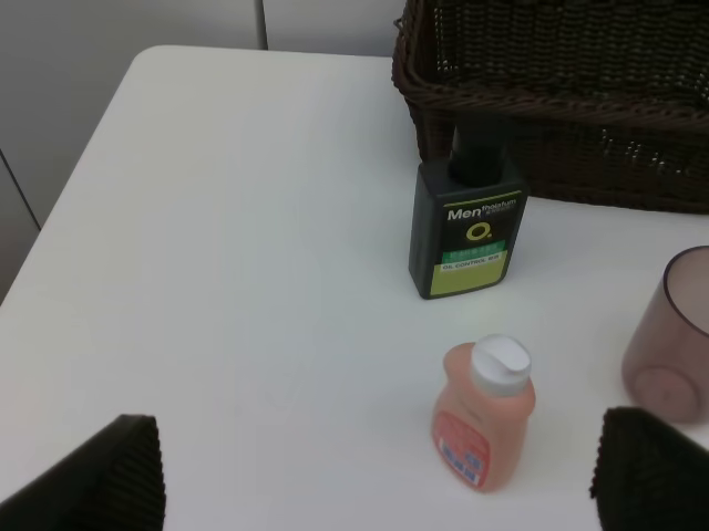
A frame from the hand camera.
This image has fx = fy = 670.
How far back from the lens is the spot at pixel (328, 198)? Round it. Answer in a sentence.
In camera coordinates, the spot at pixel (328, 198) has a depth of 60 centimetres.

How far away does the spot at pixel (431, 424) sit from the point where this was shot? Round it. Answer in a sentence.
Relative to the camera, the spot at pixel (431, 424) sits at a depth of 46 centimetres.

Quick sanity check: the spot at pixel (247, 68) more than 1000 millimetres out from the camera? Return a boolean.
false

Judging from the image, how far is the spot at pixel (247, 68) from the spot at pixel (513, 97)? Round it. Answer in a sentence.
The vector from the spot at pixel (247, 68) to the spot at pixel (513, 97) has a length of 34 centimetres.

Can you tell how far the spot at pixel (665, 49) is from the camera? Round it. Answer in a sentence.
From the viewpoint of this photo, the spot at pixel (665, 49) is 68 centimetres away.

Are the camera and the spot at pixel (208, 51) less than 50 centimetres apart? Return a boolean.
false

